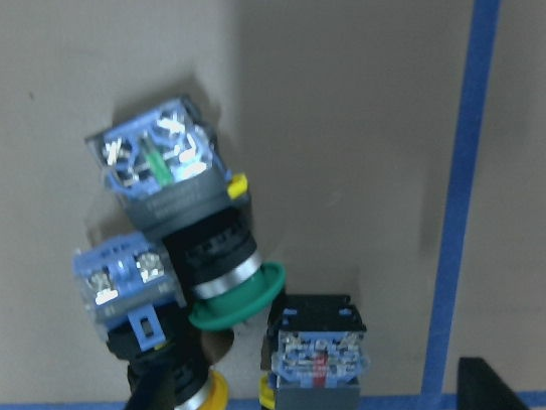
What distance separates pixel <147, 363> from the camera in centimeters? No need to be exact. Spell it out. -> Sixteen centimetres.
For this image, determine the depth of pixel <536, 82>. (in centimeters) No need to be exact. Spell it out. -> Eighteen centimetres.
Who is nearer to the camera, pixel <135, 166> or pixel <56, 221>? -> Pixel <135, 166>.
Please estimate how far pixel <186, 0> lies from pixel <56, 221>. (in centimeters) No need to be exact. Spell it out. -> Ten centimetres.
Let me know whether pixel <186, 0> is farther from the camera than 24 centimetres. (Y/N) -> N.
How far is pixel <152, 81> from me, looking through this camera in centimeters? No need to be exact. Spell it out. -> Seventeen centimetres.
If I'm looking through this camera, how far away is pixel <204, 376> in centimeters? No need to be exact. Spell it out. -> Eighteen centimetres.
